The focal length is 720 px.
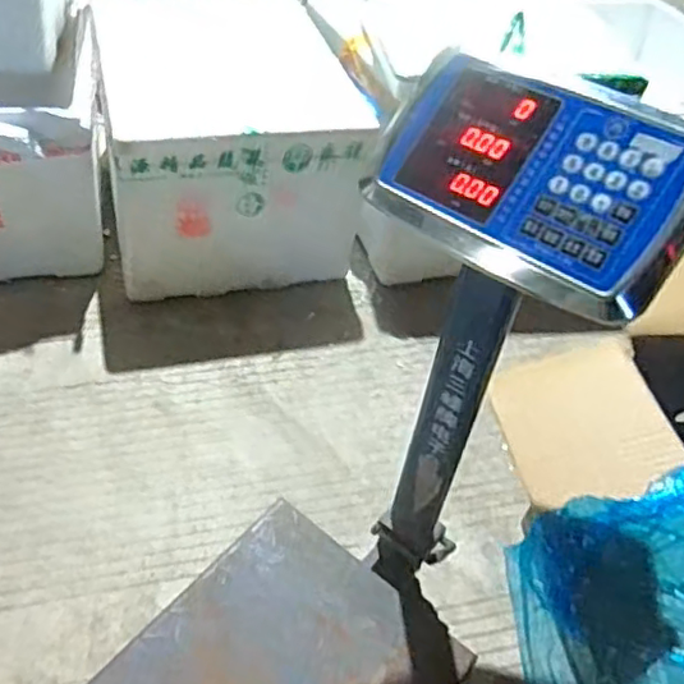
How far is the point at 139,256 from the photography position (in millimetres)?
1257

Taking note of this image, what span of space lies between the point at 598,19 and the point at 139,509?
1.643 metres

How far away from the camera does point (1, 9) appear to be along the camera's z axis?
1077 millimetres

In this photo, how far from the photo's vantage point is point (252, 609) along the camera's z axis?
2.846 ft

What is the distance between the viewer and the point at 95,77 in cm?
118.2

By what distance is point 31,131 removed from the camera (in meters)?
1.104

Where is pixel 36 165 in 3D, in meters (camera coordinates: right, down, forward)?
(-0.522, -0.301, 1.152)

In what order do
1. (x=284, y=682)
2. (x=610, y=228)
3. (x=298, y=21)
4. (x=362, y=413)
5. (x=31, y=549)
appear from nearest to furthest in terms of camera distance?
1. (x=610, y=228)
2. (x=284, y=682)
3. (x=31, y=549)
4. (x=362, y=413)
5. (x=298, y=21)

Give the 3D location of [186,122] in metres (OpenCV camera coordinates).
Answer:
(-0.257, -0.362, 1.135)

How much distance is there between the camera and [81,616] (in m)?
0.933

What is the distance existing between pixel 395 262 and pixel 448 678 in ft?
2.625

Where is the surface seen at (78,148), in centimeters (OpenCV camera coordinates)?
(-44.8, -32.9, 115.5)

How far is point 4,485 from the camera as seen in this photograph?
104.7 cm

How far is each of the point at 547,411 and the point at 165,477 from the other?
0.579 m

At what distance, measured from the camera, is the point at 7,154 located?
1125mm

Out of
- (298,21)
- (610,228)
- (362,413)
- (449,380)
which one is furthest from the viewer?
(298,21)

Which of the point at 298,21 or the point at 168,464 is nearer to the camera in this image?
the point at 168,464

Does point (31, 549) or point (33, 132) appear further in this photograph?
point (33, 132)

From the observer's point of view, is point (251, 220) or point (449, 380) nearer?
point (449, 380)

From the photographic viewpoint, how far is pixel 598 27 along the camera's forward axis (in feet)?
6.054

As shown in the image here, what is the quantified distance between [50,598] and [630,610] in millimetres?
708

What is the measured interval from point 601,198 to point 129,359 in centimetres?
90.2

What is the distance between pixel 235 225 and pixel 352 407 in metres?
0.377
